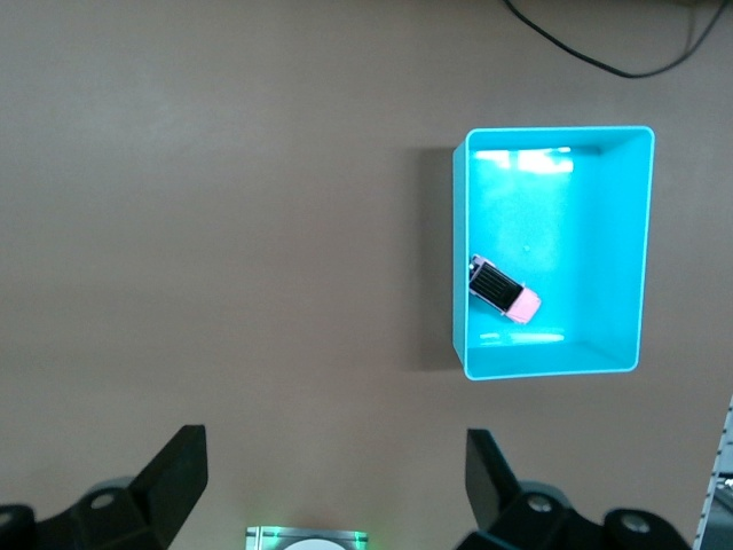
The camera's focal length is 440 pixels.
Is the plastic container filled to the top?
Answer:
No, it is mostly empty.
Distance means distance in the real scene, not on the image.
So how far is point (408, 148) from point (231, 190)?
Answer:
256 millimetres
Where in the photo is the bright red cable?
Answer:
The cable is black, not red, and it curves across the top right.
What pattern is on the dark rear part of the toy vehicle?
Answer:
Parallel ridges or stripes
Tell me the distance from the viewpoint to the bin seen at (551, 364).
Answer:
609 millimetres
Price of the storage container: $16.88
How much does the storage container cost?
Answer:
$16.88
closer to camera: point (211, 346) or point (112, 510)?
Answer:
point (112, 510)
